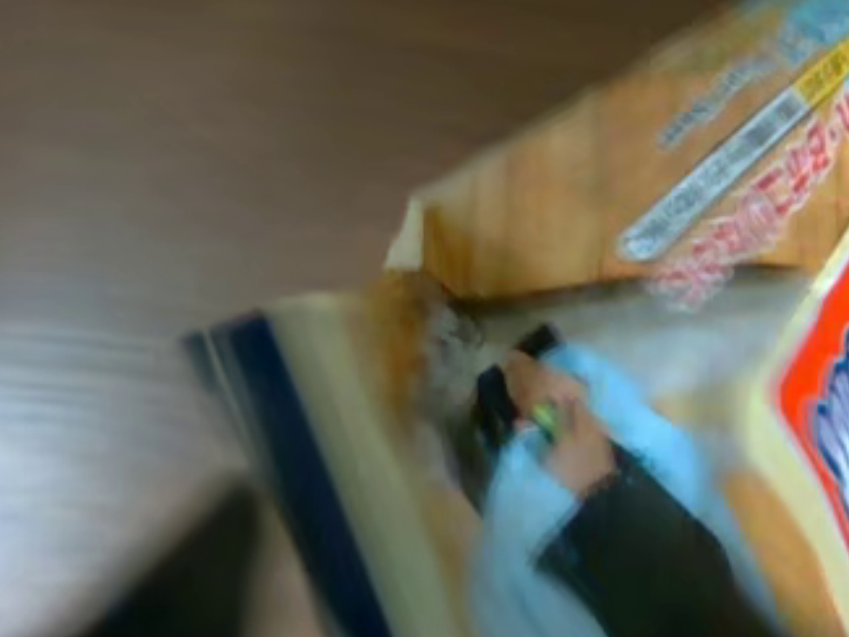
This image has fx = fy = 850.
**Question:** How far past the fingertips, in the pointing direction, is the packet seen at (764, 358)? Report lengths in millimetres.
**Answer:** 90

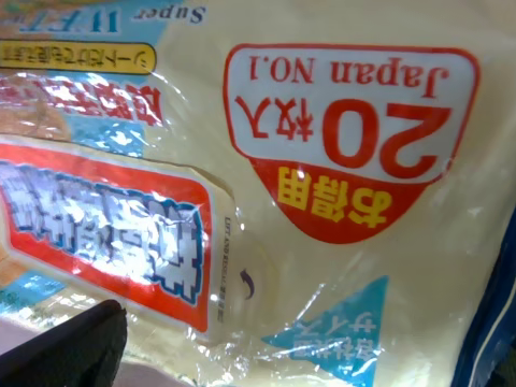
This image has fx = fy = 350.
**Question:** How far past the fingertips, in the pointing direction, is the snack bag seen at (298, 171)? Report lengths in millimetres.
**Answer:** 14

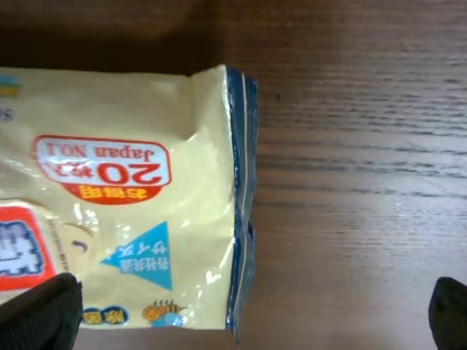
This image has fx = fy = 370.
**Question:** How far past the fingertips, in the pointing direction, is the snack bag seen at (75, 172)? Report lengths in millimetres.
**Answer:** 25

